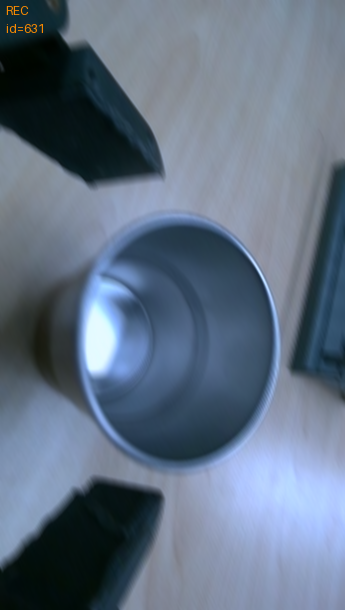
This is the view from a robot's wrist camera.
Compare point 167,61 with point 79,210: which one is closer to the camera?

Point 79,210.

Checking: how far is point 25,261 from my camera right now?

5.9 inches.

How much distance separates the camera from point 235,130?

9.7 inches.

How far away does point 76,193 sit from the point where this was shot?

6.6 inches.

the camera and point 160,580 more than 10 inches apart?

Nope.

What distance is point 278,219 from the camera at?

10.5 inches.

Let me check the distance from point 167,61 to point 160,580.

12.8 inches.

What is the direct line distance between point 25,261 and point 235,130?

7.6 inches.

